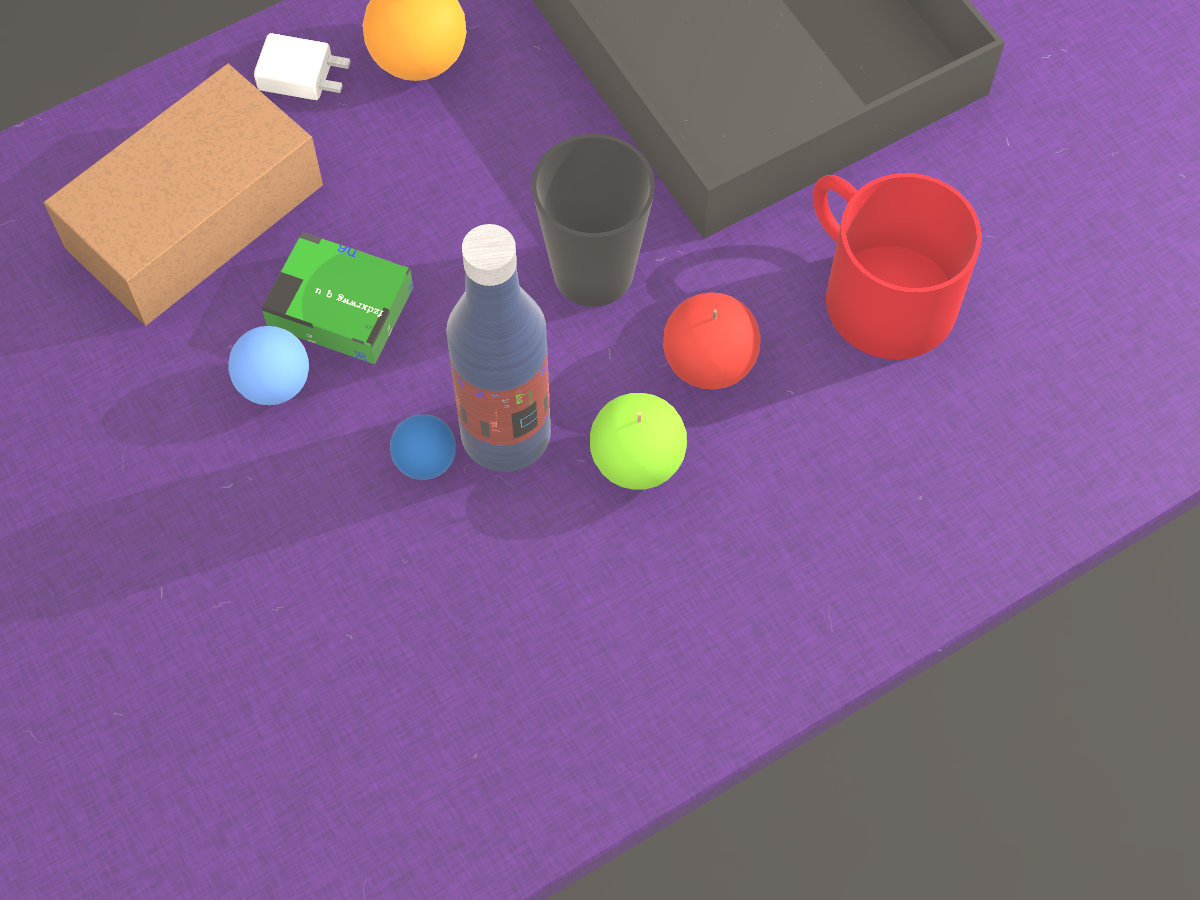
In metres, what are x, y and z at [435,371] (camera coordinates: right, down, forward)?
(-0.111, -0.053, 1.293)

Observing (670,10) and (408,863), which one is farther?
(670,10)

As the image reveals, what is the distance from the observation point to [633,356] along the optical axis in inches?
51.14

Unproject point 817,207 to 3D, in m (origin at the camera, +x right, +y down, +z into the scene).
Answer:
(0.149, -0.166, 1.306)

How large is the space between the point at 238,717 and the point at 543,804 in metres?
0.198

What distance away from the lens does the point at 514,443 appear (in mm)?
1224

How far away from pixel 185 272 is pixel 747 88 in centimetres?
42.5

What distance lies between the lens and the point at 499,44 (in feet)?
4.637

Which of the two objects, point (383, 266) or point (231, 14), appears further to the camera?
point (231, 14)

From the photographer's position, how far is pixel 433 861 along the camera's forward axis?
114.8cm

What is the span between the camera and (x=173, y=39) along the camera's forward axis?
2.426 metres

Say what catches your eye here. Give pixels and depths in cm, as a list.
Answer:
- box (338,297): 128.6 cm
- ball (422,447): 122.3 cm

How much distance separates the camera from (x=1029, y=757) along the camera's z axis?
201.9 centimetres

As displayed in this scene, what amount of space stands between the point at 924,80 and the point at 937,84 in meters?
0.017

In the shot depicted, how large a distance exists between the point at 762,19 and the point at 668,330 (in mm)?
300

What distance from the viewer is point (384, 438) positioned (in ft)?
4.171

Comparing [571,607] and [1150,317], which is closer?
[571,607]

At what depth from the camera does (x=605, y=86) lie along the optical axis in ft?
4.507
